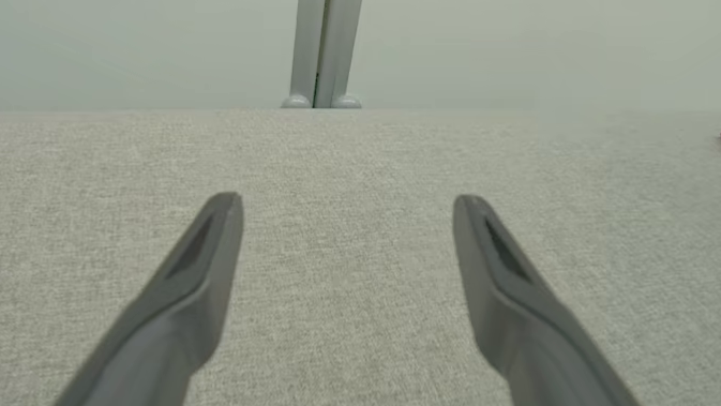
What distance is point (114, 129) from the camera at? 297mm
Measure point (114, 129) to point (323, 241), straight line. 154mm
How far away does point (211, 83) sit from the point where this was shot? 620mm
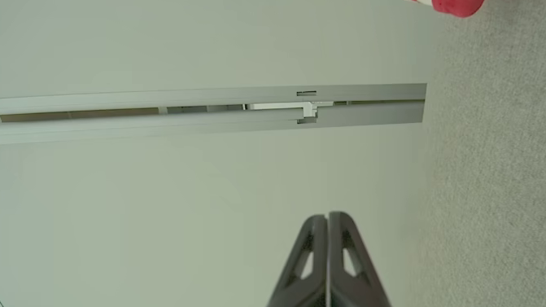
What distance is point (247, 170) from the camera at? 803mm
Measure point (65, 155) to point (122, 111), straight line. 147mm
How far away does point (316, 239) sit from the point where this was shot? 90mm
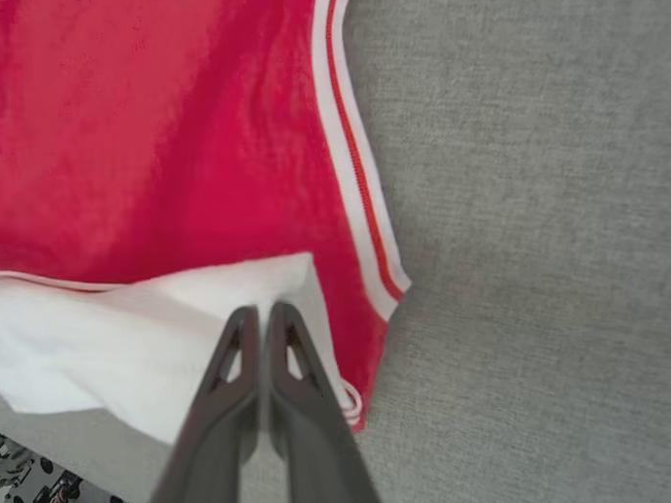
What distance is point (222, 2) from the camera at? 170mm
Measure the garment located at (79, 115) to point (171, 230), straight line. 69mm
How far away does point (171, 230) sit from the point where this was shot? 189mm
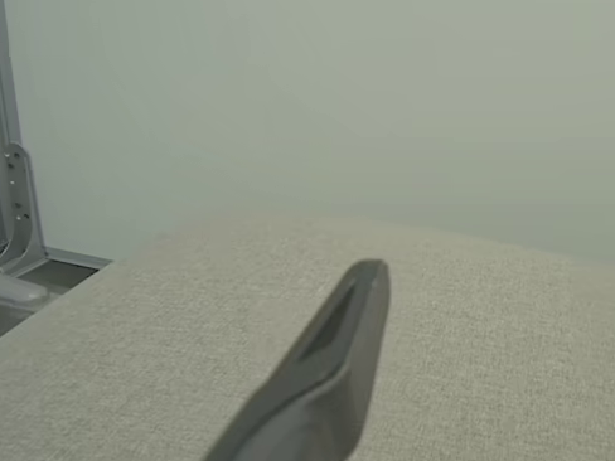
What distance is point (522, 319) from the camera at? 375mm
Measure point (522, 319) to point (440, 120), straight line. 450mm
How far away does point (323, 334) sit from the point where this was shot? 91mm
